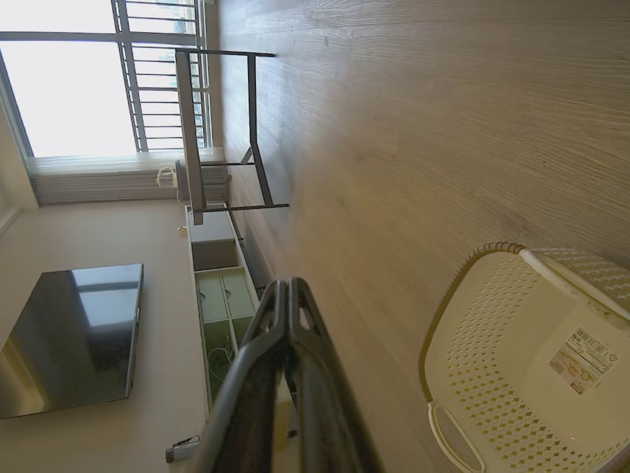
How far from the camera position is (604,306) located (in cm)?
29.1

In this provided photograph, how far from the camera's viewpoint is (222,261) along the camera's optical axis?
7.658 feet

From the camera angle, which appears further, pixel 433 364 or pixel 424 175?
pixel 424 175

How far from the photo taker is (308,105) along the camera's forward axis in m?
1.28

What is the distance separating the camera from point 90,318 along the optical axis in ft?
5.90

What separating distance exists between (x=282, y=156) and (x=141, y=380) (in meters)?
1.39

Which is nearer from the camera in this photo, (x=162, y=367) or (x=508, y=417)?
(x=508, y=417)

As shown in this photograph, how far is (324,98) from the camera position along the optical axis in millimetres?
1131

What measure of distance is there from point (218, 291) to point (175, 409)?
2.051 ft

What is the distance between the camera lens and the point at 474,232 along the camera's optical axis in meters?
0.59

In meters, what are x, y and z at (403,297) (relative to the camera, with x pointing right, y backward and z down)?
(0.212, -0.809, 0.149)

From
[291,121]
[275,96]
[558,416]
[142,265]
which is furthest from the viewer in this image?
[142,265]

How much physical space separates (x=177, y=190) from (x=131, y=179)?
56.7 cm

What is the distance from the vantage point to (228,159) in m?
3.36

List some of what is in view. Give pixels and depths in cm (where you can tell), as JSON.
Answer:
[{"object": "dark television", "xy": [63, 342], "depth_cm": 163.2}, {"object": "black-legged table", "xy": [188, 132]}, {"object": "bright railed window", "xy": [63, 79]}]

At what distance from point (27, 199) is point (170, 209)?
1.42 meters

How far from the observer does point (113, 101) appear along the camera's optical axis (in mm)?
3152

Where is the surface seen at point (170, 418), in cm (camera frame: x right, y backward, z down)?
(-69.4, -150.2, 87.5)
